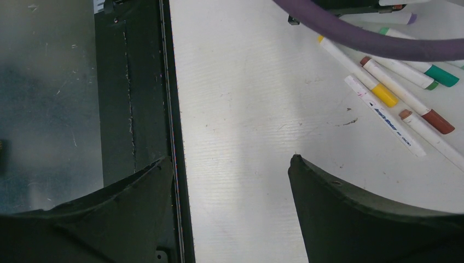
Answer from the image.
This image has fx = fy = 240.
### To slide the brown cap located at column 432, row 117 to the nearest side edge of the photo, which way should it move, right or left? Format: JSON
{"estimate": "right"}

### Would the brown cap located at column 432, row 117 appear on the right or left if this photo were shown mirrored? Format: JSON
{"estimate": "left"}

